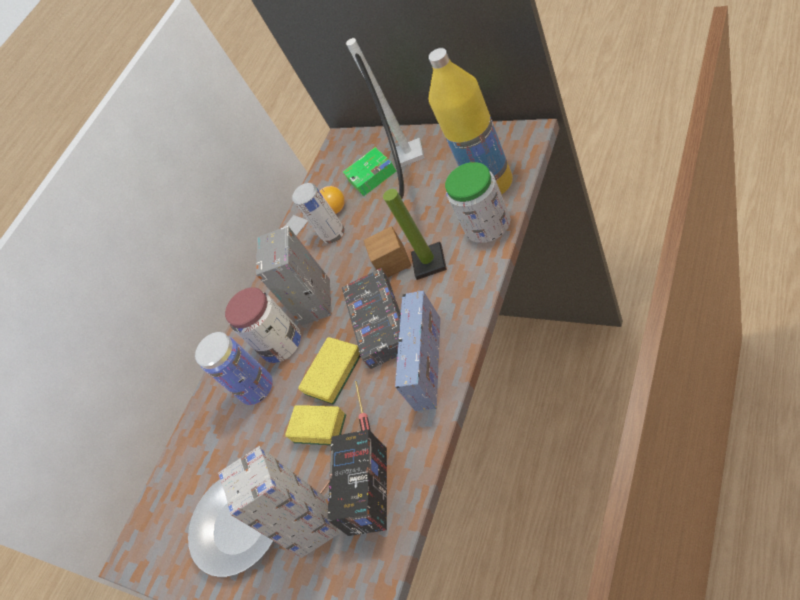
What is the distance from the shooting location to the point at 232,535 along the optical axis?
3.890 feet

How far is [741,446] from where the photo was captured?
1749mm

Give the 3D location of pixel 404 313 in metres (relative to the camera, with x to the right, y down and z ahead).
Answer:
(0.007, 0.022, 1.202)

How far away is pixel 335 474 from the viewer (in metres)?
1.095

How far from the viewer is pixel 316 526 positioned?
42.42 inches

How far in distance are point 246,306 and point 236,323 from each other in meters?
0.036

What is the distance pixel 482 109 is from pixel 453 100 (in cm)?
6.6

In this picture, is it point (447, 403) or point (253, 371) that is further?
point (253, 371)

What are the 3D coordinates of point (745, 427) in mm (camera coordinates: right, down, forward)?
(842, 311, 1770)

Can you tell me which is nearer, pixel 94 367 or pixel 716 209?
pixel 716 209

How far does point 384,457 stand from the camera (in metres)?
1.152

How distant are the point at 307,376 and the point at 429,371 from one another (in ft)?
0.789

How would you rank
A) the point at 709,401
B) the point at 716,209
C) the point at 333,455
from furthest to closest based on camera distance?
1. the point at 709,401
2. the point at 716,209
3. the point at 333,455

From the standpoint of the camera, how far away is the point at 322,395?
4.101 feet

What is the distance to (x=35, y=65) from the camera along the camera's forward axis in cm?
475.3

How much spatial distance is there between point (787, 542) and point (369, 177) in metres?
1.213

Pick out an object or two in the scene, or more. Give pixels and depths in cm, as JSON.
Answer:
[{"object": "jar", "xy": [233, 368], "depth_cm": 124.2}, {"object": "cube", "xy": [387, 252], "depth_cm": 133.3}]

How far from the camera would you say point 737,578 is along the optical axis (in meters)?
1.597
